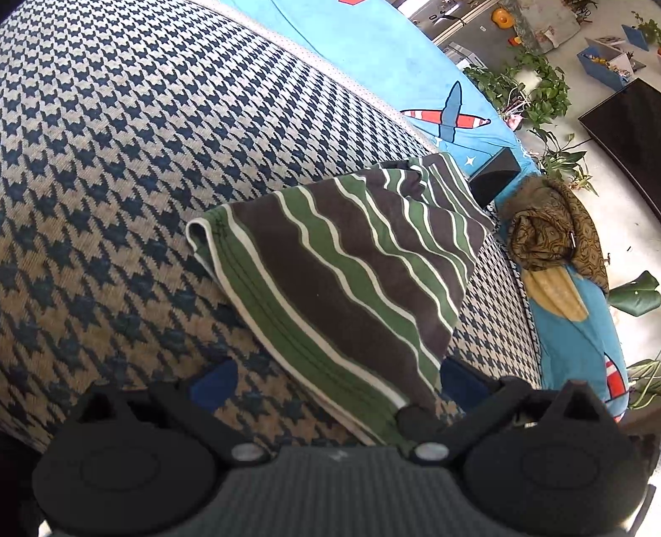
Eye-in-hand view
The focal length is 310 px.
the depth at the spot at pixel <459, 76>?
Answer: 49.2 centimeters
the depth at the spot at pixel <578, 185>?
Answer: 93.1 centimeters
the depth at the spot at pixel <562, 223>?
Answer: 44.6 centimeters
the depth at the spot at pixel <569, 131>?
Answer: 116.1 centimeters
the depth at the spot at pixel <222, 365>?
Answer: 11.9 centimeters
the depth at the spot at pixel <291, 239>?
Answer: 20.1 centimeters
